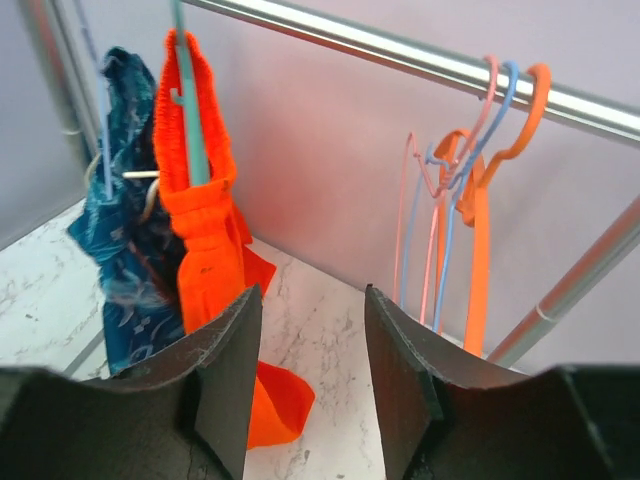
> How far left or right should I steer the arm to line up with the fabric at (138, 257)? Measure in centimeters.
15.6 to the left
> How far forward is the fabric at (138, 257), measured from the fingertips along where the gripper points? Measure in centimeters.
13.3
